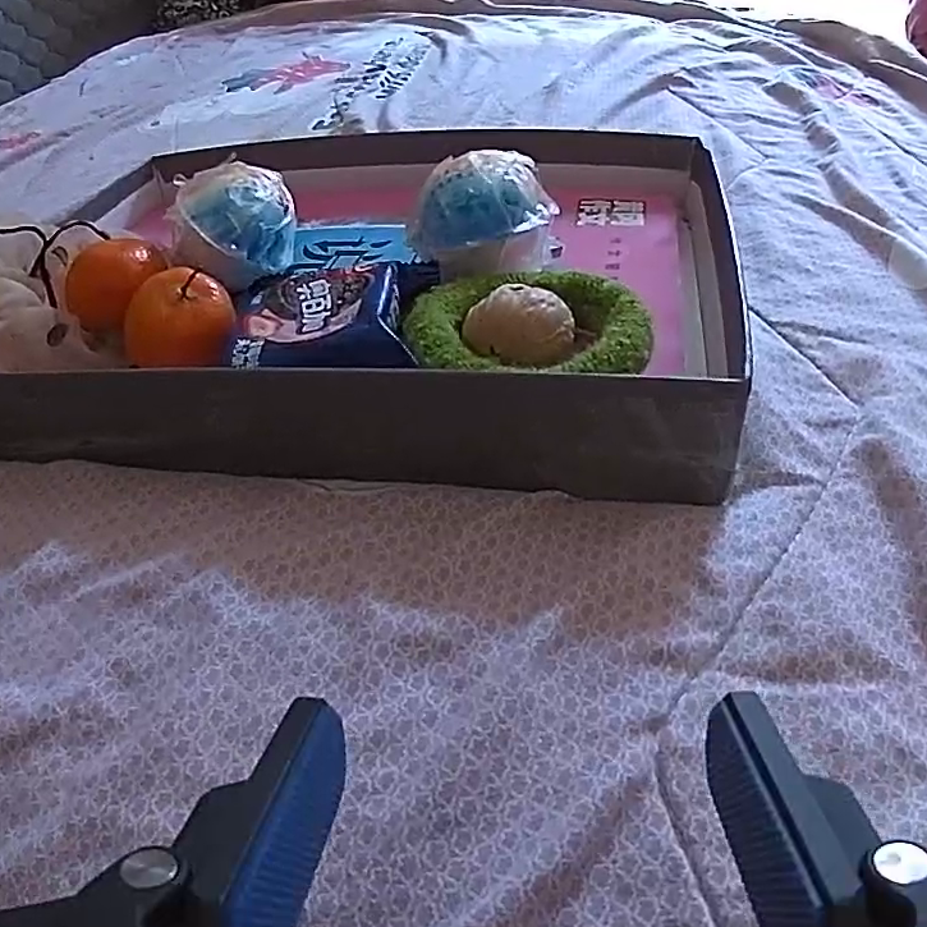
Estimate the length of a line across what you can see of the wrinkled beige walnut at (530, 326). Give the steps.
Physical size ≈ 3.1 cm
Edge pixels: (468, 313), (574, 335)
Apparent size = √((574 - 468)² + (335 - 313)²) = 108 px
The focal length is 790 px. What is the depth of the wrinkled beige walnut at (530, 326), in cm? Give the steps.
Distance = focal length · physical size / apparent size = 790 · 3.1 / 108 = 22.7 cm
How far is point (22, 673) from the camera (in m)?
0.158
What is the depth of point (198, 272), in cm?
23.8
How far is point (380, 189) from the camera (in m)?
0.372
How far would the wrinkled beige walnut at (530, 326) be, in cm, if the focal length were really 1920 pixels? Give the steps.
Distance = focal length · physical size / apparent size = 1920 · 3.1 / 108 = 55.1 cm
